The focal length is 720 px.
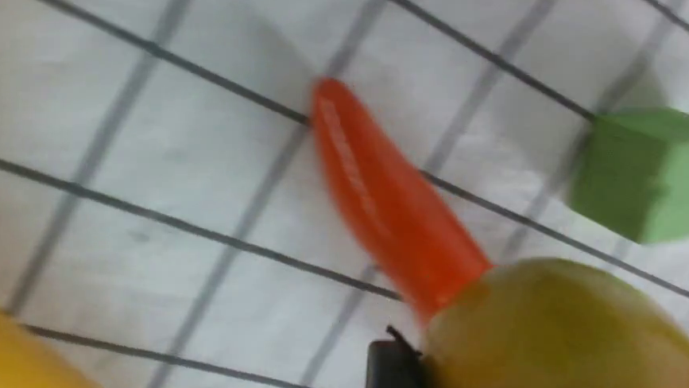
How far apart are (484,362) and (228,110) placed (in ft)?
0.359

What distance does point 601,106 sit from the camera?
24.4cm

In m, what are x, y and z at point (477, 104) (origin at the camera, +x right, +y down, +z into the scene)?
(0.040, -0.027, 0.223)

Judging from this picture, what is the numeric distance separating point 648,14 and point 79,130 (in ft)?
0.585

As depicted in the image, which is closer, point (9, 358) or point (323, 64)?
point (9, 358)

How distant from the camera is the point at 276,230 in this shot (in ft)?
0.682

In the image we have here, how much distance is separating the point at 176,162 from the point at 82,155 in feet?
0.079

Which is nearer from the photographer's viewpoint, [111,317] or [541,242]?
[111,317]

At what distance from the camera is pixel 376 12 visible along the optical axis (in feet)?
0.649

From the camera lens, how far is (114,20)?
170mm

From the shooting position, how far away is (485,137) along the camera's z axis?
228 millimetres

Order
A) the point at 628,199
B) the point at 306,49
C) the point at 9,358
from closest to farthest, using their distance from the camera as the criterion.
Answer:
the point at 9,358
the point at 306,49
the point at 628,199

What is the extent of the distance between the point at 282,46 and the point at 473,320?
0.342 ft

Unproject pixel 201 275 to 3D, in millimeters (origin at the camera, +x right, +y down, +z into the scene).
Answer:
(-41, 23, 202)

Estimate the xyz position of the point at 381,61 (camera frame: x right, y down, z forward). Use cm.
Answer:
(1.0, -3.7, 20.4)

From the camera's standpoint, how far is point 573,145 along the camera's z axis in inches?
9.63

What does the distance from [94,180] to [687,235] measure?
0.178m

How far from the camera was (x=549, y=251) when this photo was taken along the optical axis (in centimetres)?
25.8

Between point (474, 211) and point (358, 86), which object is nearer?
point (358, 86)

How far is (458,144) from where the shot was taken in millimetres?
225

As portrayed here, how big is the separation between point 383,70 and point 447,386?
0.385 feet

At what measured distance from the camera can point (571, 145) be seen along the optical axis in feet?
0.800

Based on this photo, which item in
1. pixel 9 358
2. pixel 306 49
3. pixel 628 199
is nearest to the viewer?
pixel 9 358
